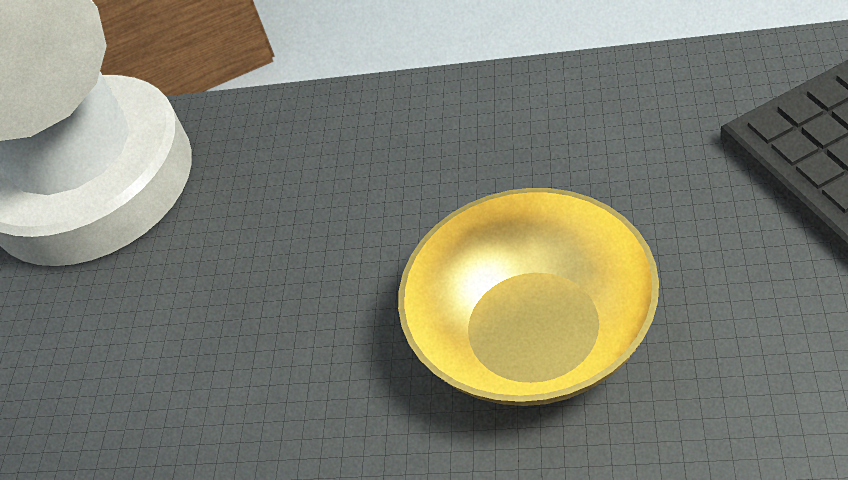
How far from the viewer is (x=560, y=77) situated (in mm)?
611

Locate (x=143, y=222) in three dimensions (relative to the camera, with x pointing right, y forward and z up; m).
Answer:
(-0.159, 0.585, 0.010)

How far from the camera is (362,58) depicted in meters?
1.642

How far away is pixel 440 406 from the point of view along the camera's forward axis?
19.24 inches

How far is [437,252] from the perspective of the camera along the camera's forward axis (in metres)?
0.511

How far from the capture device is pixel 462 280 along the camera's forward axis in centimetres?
51.8

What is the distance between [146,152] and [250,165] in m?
0.061

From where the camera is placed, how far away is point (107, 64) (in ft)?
5.104

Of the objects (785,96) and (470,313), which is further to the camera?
(785,96)

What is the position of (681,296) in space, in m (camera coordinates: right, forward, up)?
(0.125, 0.502, -0.027)

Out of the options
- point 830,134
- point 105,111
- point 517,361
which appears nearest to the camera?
point 517,361

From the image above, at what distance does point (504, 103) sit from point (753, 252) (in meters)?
0.173

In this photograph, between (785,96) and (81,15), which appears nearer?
(81,15)

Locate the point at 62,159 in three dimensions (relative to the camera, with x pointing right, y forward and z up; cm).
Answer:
(-19.6, 56.1, 4.4)

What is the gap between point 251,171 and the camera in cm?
61.0

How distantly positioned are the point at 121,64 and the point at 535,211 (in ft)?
3.919

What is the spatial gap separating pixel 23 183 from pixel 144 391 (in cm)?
14.4

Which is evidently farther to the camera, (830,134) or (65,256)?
(65,256)

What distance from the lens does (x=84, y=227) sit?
56.5cm

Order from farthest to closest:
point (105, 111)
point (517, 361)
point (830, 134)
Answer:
1. point (105, 111)
2. point (830, 134)
3. point (517, 361)

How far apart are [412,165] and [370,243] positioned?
0.058 m

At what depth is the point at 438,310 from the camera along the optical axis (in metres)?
0.505

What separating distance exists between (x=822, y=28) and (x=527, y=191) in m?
0.220
